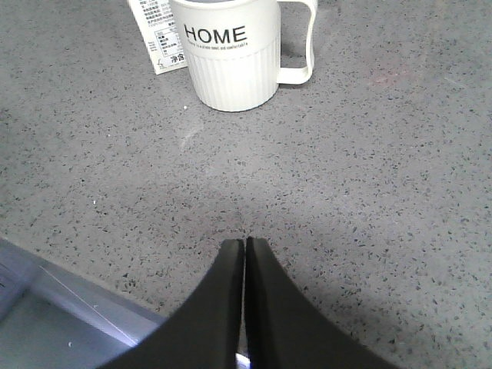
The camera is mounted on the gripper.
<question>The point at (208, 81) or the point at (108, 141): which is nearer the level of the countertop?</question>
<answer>point at (108, 141)</answer>
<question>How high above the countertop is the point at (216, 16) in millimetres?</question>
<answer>87</answer>
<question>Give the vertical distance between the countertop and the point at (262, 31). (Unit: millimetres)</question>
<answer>67</answer>
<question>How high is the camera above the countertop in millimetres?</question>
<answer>218</answer>
